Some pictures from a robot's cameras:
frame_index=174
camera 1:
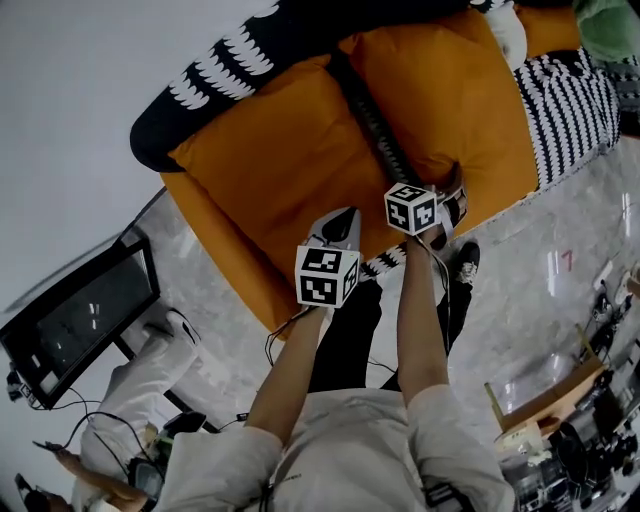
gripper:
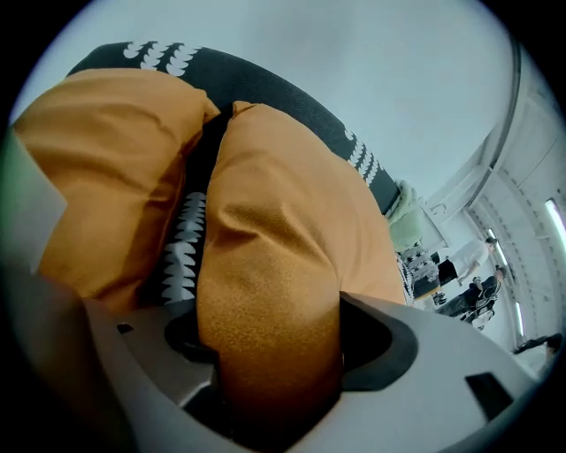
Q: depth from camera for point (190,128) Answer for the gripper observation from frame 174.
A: 6.0 in
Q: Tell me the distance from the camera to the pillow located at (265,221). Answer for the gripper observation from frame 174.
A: 3.5 in
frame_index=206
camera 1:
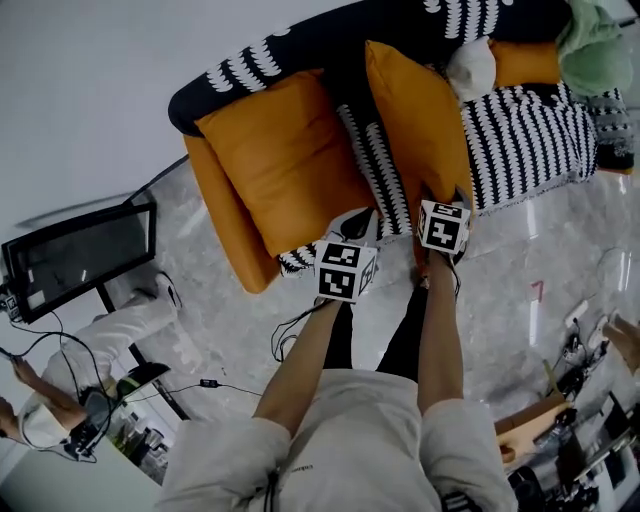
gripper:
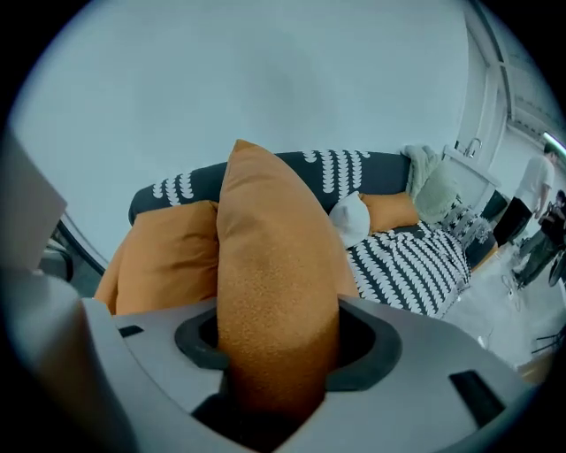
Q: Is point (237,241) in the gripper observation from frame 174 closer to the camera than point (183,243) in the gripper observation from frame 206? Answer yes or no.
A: Yes
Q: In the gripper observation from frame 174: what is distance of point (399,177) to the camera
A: 24.8 in
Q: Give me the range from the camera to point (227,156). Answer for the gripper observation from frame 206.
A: 17.2 in
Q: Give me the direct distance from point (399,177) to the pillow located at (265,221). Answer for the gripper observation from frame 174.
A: 36.4 in
